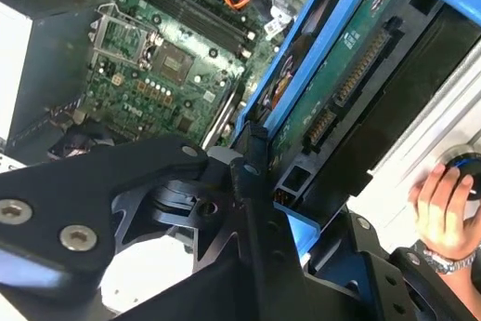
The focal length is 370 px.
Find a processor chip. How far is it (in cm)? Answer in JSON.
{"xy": [175, 62], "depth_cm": 45.6}
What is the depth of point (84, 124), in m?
0.438
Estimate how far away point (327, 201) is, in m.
0.124
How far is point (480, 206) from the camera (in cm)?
50.6
